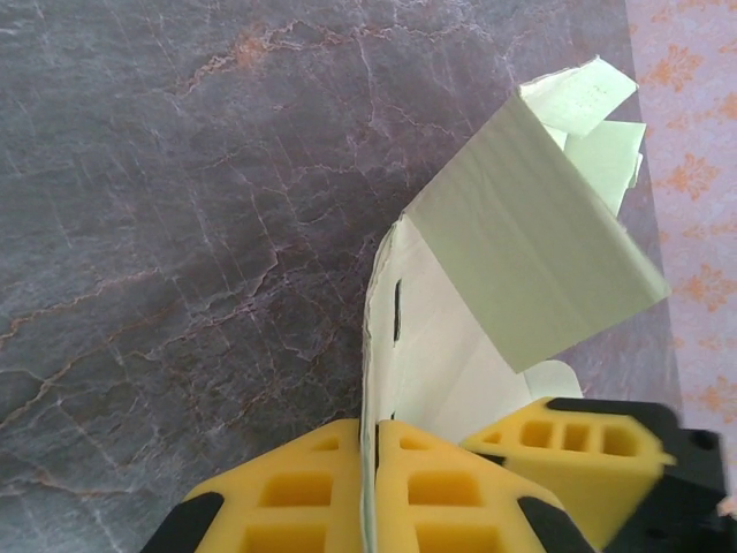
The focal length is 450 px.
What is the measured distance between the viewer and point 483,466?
0.071 metres

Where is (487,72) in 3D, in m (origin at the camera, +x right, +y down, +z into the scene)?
(0.079, -0.130, 0.285)

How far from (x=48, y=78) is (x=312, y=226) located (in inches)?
3.54

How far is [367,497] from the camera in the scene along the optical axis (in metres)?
0.062

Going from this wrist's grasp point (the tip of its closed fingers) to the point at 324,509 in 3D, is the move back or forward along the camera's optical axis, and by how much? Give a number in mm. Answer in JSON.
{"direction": "back", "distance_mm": 35}

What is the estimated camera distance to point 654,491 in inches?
5.06

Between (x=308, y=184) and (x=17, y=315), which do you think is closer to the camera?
(x=17, y=315)

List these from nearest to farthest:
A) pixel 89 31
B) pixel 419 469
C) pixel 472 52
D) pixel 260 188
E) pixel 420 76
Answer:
1. pixel 419 469
2. pixel 89 31
3. pixel 260 188
4. pixel 420 76
5. pixel 472 52

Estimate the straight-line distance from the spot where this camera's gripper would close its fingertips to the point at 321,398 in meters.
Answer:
0.077

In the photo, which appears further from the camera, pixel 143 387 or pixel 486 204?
pixel 143 387

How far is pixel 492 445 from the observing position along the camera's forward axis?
149 millimetres

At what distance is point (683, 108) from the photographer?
0.567 m

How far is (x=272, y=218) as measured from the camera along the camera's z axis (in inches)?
6.31

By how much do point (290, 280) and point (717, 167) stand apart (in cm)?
60.7

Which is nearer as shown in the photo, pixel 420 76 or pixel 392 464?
pixel 392 464

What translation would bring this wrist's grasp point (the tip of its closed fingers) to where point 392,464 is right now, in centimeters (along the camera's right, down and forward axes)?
(0.3, -0.5, -2.3)

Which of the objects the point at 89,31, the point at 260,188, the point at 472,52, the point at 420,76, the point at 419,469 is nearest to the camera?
the point at 419,469

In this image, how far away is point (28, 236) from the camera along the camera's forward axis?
0.110 meters

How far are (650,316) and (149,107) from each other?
52.5cm

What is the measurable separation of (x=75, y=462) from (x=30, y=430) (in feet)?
0.044

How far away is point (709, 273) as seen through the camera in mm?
546

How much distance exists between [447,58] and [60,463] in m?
0.252

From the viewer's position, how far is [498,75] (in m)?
0.293

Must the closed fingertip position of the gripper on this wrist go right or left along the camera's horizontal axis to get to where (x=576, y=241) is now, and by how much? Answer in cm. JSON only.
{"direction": "right", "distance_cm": 3.8}

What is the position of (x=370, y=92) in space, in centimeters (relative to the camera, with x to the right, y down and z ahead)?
(0.3, -8.3, 20.4)

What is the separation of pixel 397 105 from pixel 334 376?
0.431ft

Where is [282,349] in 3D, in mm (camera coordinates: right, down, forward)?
(-28, 25, 158)
